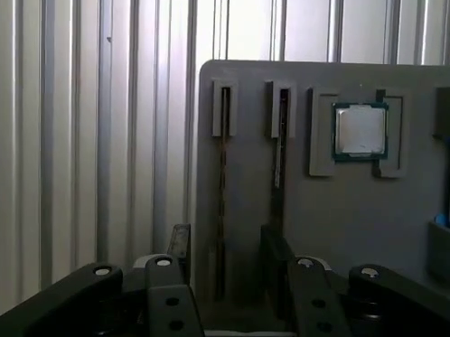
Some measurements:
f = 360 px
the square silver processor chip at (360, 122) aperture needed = 3 centimetres
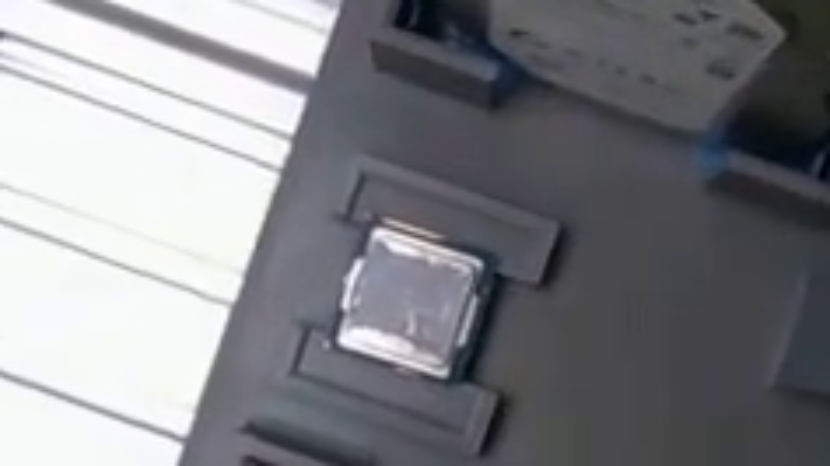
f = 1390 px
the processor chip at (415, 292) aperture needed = 4 centimetres
